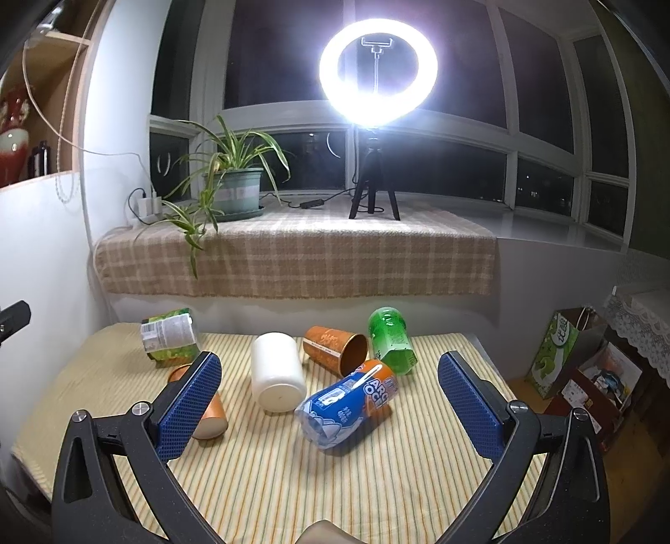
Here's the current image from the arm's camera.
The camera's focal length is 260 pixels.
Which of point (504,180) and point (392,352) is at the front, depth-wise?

Point (392,352).

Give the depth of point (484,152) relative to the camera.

107.2 centimeters.

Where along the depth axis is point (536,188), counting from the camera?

109.7 centimeters.

